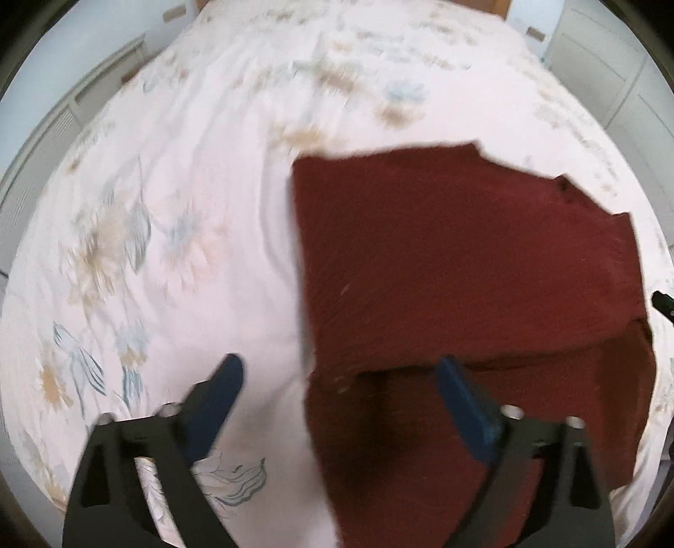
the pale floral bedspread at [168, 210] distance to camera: 198 millimeters
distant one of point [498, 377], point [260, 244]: Point [260, 244]
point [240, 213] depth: 197 millimeters
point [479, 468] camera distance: 123 millimeters
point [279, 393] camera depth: 144 millimeters
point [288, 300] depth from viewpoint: 165 millimeters
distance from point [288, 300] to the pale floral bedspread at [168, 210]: 155 millimeters
